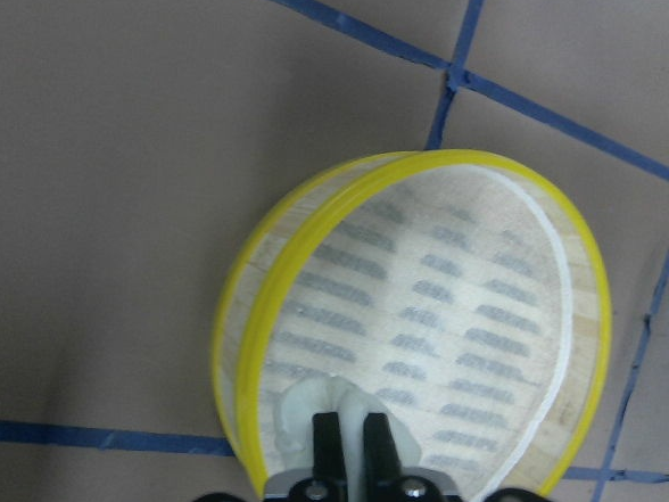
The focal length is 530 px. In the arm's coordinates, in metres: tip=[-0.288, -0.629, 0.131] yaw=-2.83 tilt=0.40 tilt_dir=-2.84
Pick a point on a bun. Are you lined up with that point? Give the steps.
Bun: pixel (308, 405)
Spot straight below the gripper: (234, 342)
Error right in the picture ≈ -0.007 m (as if seen from straight overhead; perspective puts the point's pixel right of the landing spot)
Error up in the picture ≈ 0.011 m (as if seen from straight overhead; perspective puts the point's pixel below the landing spot)
Picture right, in the arm's axes = (cos(yaw), sin(yaw)) = (cos(-2.83), sin(-2.83)) = (-0.952, -0.307)
Picture up, in the arm's axes = (-sin(yaw), cos(yaw)) = (0.307, -0.952)
Move = error right × picture right + error up × picture up = -0.007 × (-0.952, -0.307) + 0.011 × (0.307, -0.952) = (0.010, -0.008) m
New position = tip + move = (-0.288, -0.629) + (0.010, -0.008) = (-0.278, -0.637) m
Distance to move = √(0.010² + (-0.008)²) = 0.013 m
Lined up (within 0.02 m)? 0.013 < 0.02, so yes
